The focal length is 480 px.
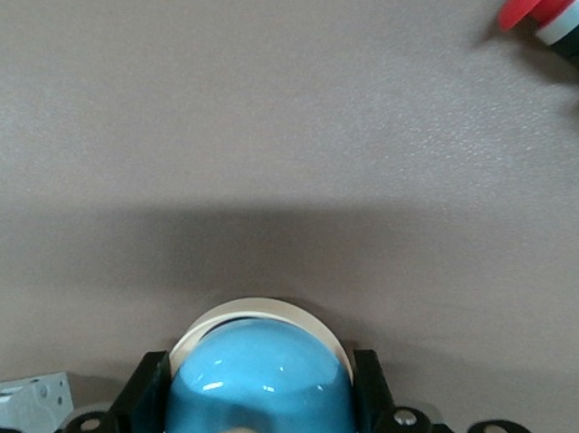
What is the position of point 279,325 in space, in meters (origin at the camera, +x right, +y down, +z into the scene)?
(-0.003, 0.034, 0.150)

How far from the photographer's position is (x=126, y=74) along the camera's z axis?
0.17 meters

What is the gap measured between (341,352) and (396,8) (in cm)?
11.5

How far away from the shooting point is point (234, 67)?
0.543 feet

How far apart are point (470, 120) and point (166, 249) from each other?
0.372 feet

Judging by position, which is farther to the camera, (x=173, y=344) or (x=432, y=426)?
(x=173, y=344)

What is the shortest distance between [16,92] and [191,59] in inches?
2.70

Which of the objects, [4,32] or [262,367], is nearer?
[262,367]

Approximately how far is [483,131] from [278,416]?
109 millimetres

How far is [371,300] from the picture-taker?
16.5cm

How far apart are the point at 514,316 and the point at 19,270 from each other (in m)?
0.18

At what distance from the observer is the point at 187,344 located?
6.37 inches

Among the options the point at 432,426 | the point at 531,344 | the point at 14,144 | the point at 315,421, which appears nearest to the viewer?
the point at 432,426

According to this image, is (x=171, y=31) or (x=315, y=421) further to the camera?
(x=171, y=31)

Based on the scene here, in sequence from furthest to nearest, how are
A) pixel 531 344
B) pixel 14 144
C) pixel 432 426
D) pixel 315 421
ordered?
pixel 14 144
pixel 531 344
pixel 315 421
pixel 432 426

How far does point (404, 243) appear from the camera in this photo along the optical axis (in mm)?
162

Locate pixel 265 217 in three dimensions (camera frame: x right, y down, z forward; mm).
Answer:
(-8, 0, 168)

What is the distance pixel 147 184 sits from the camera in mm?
173

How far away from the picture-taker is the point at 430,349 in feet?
0.54

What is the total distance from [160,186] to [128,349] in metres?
0.06

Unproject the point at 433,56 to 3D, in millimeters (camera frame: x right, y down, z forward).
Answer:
(48, -53, 156)

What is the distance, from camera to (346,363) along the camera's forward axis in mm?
159

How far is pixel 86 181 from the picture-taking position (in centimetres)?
17.6
